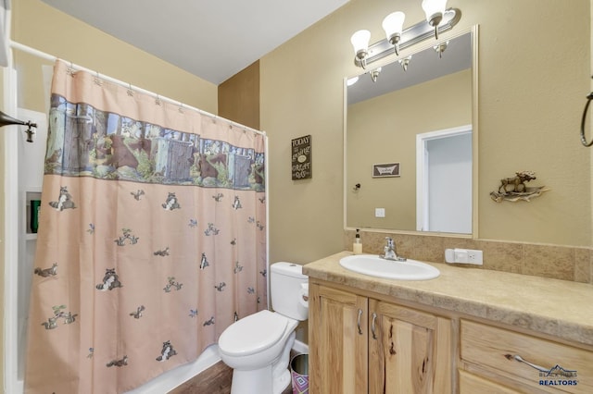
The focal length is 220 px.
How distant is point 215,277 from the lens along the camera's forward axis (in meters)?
1.67

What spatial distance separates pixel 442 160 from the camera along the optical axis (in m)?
1.23

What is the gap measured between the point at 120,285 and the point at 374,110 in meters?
1.84

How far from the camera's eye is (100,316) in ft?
3.85

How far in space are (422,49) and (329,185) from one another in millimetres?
988

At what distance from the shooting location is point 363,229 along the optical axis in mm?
1491

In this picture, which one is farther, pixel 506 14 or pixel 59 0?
pixel 59 0

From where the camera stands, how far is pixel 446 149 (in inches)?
48.1

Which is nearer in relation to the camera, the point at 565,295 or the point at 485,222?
the point at 565,295

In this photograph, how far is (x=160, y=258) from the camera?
1395mm

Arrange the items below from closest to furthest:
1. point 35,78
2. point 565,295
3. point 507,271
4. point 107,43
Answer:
point 565,295 → point 507,271 → point 35,78 → point 107,43

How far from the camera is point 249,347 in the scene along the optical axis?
1.24m

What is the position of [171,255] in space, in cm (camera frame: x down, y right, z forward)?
(38, -81, 145)

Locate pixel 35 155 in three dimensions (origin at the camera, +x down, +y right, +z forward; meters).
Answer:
(-0.20, -1.25, 1.08)

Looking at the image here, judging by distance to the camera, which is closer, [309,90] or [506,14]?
[506,14]

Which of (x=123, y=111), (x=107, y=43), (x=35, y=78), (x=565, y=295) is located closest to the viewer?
(x=565, y=295)

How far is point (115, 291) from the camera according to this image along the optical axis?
4.02 ft

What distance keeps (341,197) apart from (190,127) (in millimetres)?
1162

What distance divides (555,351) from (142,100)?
81.0 inches

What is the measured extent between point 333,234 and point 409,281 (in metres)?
0.76

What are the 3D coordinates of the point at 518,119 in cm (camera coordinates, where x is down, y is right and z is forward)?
(-36, 103, 104)

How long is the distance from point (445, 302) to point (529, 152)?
83cm

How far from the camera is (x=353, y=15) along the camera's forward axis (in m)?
1.55
